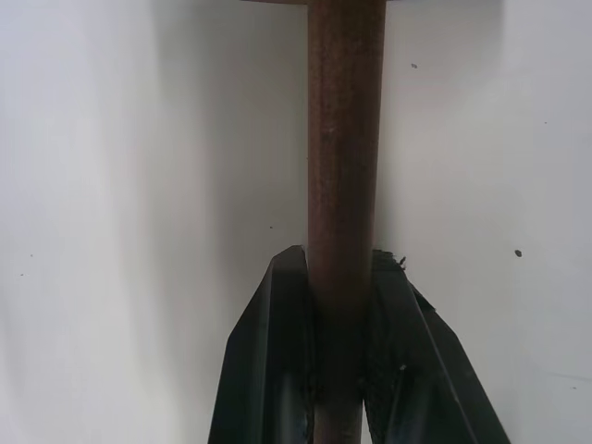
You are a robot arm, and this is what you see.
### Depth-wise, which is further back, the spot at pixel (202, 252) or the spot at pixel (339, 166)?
spot at pixel (202, 252)

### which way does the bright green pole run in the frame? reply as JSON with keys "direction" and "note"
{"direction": "vertical", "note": "the pole is dark reddish-brown, not bright green"}

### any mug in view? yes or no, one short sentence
No, there's no mug in view.

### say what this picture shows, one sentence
A dark reddish-brown pole runs top to bottom between black gripper fingers, against a whitish surface with a few dark specks.

